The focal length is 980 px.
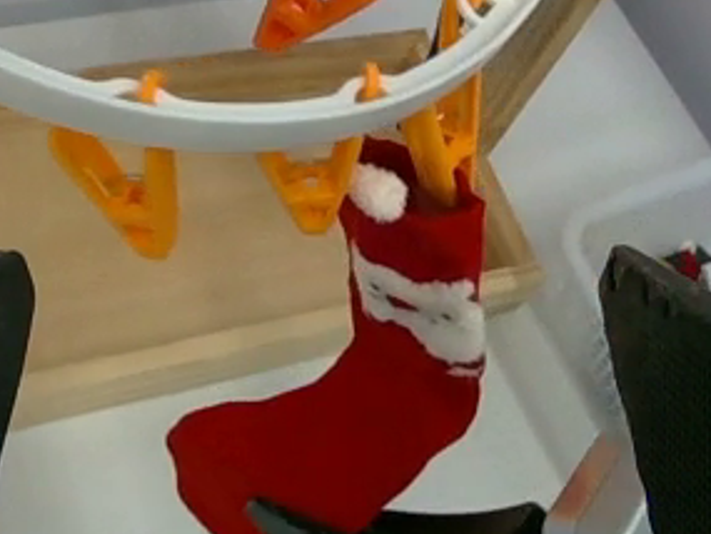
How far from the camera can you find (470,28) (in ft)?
0.936

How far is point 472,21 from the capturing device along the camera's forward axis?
0.945 ft

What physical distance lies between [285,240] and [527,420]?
21.5cm

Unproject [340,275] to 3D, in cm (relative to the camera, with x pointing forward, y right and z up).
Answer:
(72.4, -1.2, -0.5)

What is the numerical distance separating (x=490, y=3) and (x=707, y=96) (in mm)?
724

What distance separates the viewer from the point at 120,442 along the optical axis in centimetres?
62.8

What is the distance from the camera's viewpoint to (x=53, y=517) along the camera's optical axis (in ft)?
1.958

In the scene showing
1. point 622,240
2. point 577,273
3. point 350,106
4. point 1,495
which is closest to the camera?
point 350,106

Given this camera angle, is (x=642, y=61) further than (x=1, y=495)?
Yes

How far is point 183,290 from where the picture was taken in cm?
68.3

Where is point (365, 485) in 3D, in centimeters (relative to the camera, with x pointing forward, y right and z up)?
(36.2, 0.3, -7.7)

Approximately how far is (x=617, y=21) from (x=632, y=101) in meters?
0.098

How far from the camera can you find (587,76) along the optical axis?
90.1cm

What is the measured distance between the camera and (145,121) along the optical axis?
0.231 metres

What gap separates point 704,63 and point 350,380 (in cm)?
70.5

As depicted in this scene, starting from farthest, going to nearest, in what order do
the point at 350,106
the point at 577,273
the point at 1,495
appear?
the point at 577,273 > the point at 1,495 > the point at 350,106

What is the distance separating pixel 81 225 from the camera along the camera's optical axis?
682mm

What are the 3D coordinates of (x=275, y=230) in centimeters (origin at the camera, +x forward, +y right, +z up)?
(72.7, -6.0, 2.8)

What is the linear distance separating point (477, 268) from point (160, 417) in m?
0.382

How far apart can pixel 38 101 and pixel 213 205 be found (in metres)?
0.496

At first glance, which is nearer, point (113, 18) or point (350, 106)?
point (350, 106)

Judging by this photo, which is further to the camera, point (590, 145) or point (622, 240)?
point (590, 145)

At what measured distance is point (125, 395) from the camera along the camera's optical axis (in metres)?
0.626
